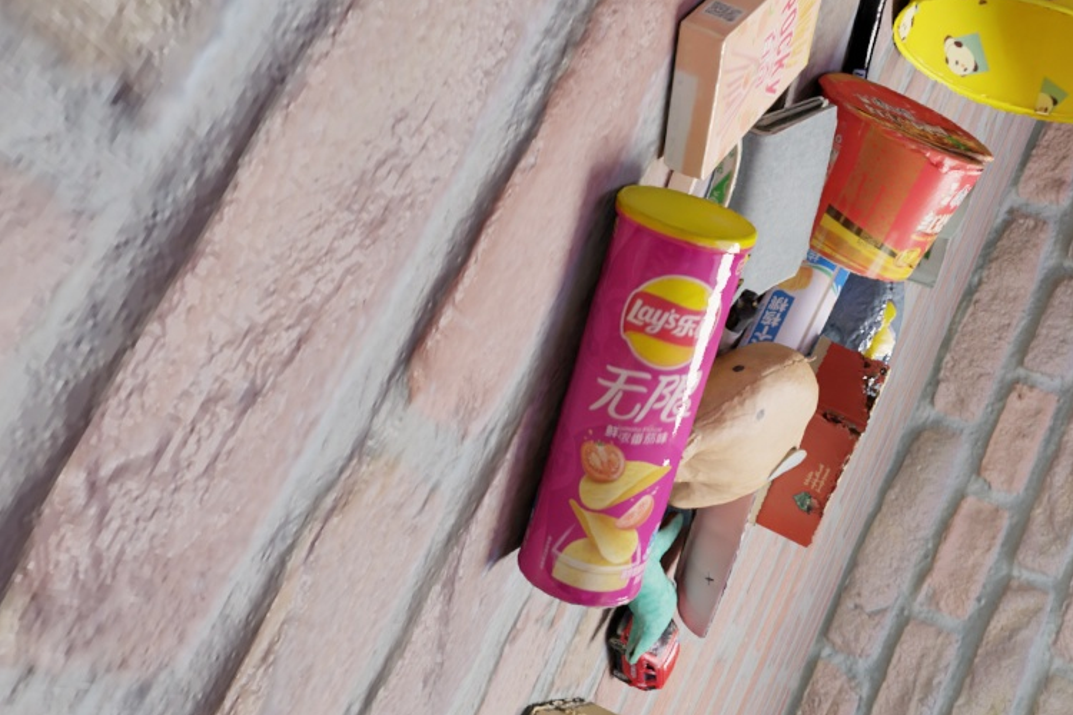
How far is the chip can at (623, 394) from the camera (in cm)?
67.1
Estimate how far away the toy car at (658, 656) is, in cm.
102.4
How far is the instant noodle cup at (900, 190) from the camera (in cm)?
95.4
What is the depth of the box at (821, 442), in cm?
104.6
